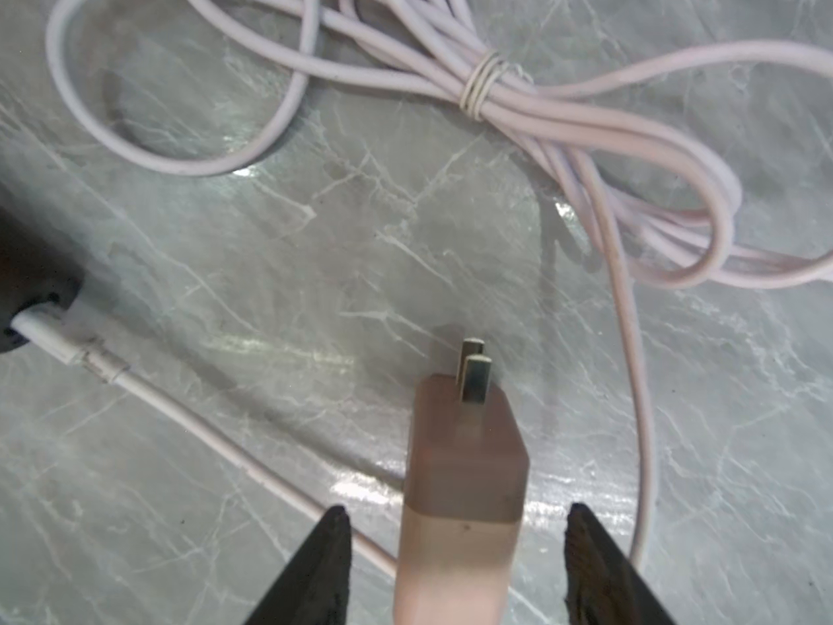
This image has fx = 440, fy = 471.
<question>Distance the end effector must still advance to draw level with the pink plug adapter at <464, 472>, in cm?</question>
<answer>0.7cm</answer>
